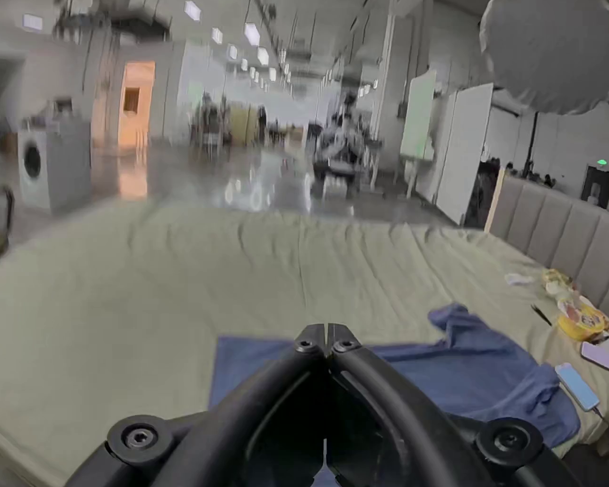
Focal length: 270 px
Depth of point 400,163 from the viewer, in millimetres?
5391 millimetres
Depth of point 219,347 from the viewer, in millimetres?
454 millimetres
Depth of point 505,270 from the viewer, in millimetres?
854 millimetres
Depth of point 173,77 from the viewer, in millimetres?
5566 millimetres
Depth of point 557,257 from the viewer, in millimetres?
815 millimetres
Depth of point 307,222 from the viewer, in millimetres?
1124 millimetres
